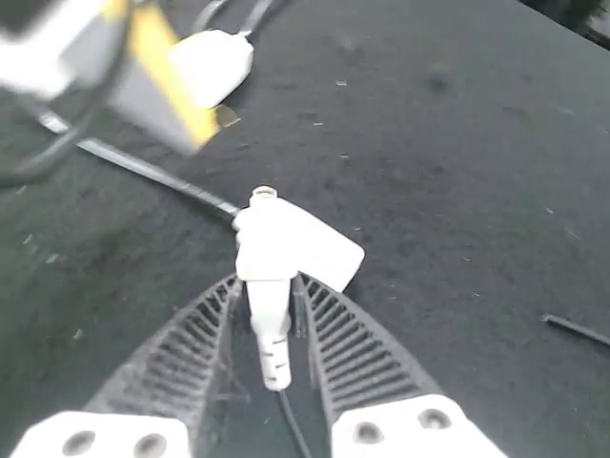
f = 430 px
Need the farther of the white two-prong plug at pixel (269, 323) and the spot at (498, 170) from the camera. the spot at (498, 170)
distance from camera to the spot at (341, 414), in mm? 79 mm
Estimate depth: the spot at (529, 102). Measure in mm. 287 mm
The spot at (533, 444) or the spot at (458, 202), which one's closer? the spot at (533, 444)
